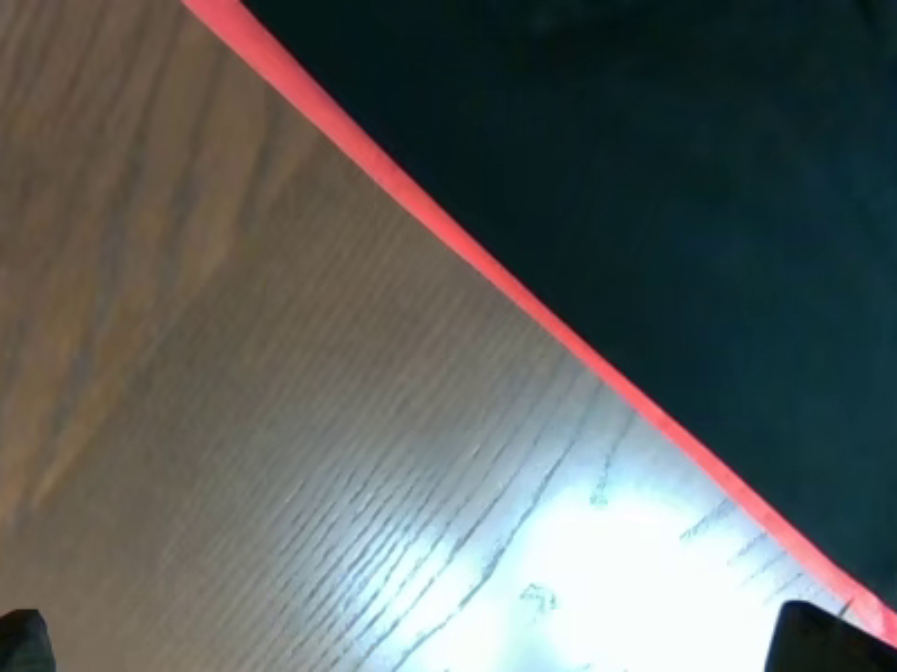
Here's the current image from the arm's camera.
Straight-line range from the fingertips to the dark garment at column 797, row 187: 246 millimetres.
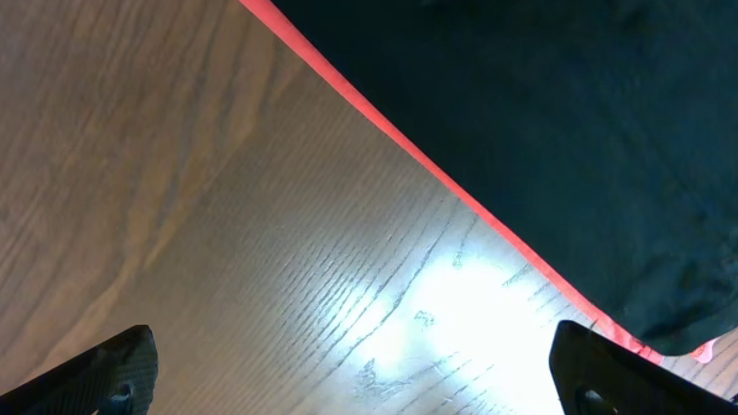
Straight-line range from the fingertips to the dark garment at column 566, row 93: 246 millimetres.
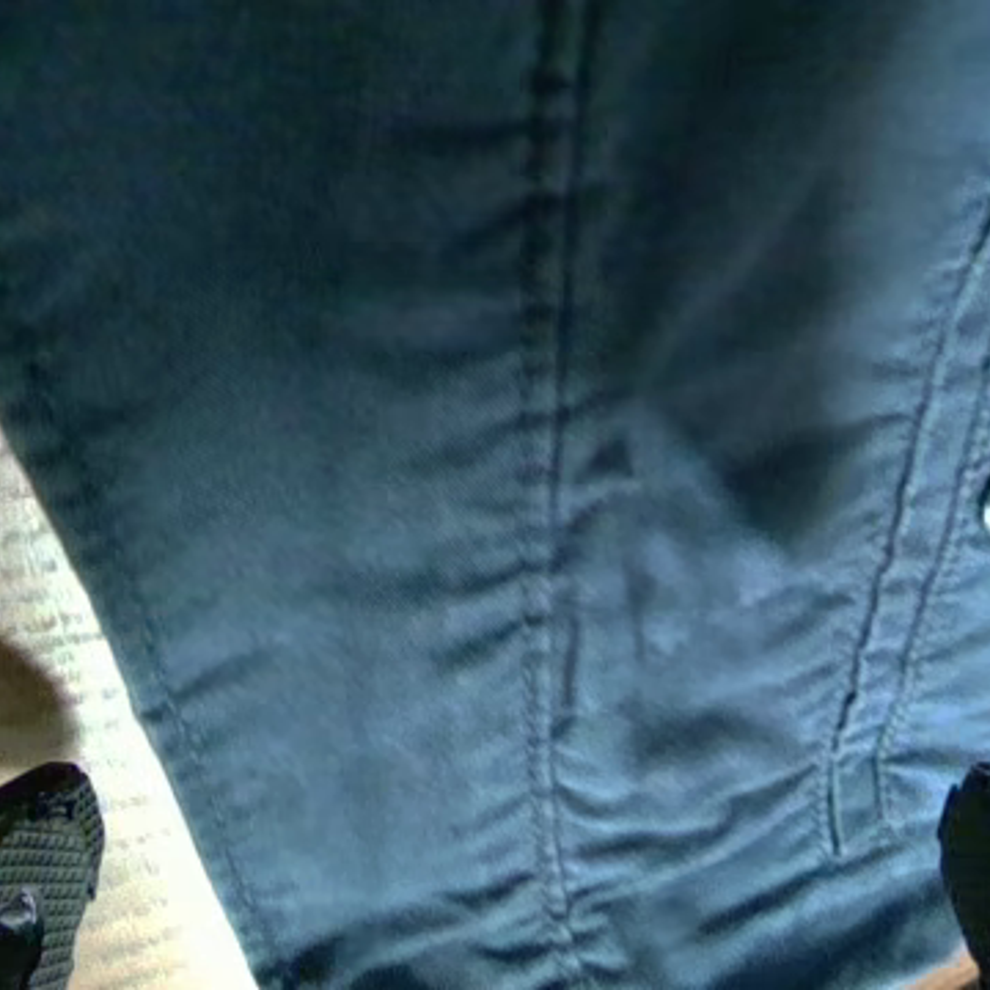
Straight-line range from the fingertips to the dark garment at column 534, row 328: 51 millimetres.
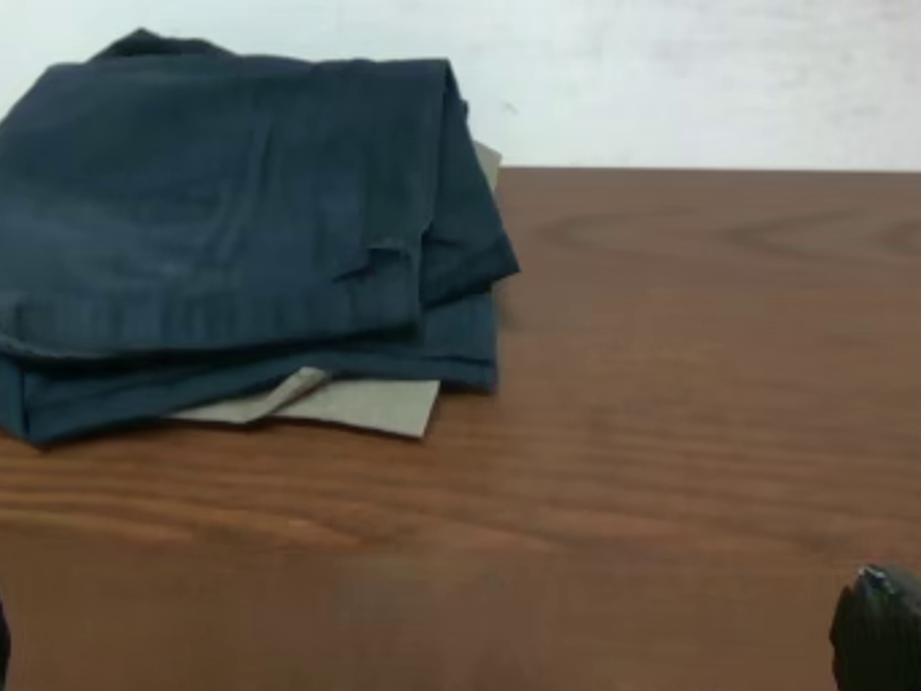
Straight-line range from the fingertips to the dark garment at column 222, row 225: 316 millimetres.
